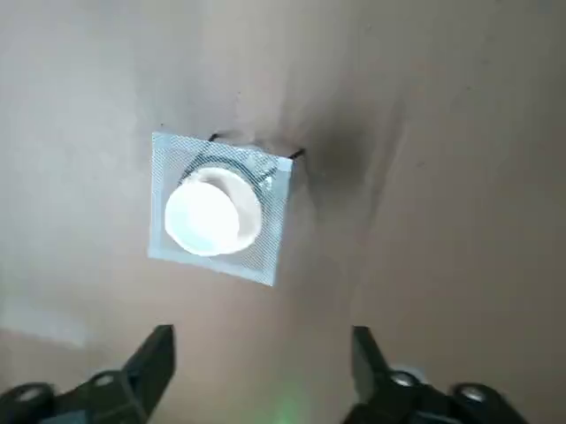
| depth at the crucible @ x=213, y=216 | 30.7 cm |
| deeper object, the surface at x=341, y=79 vs the surface at x=227, y=177 | the surface at x=341, y=79 |
| the surface at x=61, y=231 observed depth | 51.8 cm |
| depth reading for the surface at x=148, y=150 | 44.6 cm |
| depth at the surface at x=408, y=287 | 45.4 cm |
